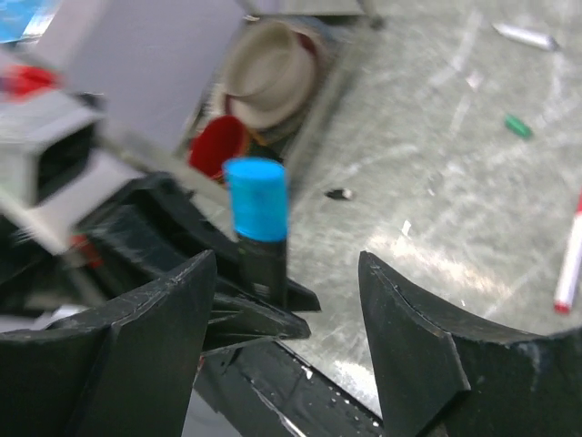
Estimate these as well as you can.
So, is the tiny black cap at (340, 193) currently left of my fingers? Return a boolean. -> false
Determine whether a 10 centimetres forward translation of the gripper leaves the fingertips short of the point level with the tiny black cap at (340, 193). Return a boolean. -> true
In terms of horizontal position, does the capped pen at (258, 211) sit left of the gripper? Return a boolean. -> true
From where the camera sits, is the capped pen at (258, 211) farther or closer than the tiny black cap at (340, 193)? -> closer
